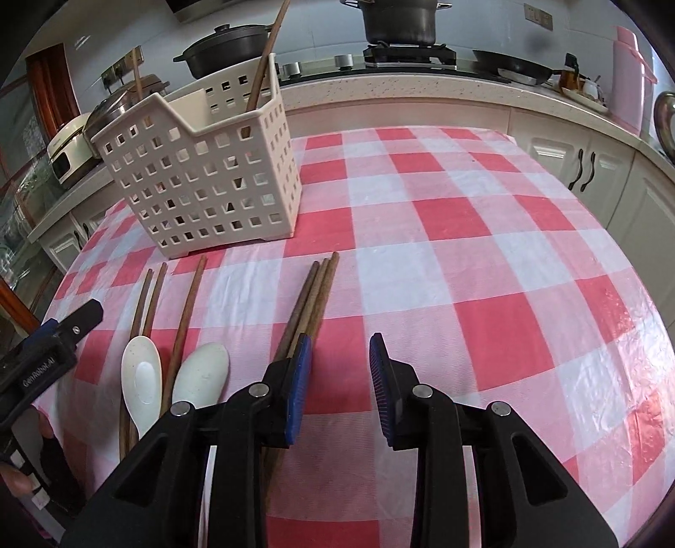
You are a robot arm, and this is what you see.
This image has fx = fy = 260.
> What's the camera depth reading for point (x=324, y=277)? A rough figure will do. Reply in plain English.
Roughly 177 millimeters.
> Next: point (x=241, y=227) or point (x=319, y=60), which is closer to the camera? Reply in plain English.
Point (x=241, y=227) is closer.
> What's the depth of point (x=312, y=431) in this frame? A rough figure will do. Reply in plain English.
Looks like 113 millimeters.
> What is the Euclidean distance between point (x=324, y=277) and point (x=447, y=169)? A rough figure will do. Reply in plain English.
Estimated: 202 millimeters.
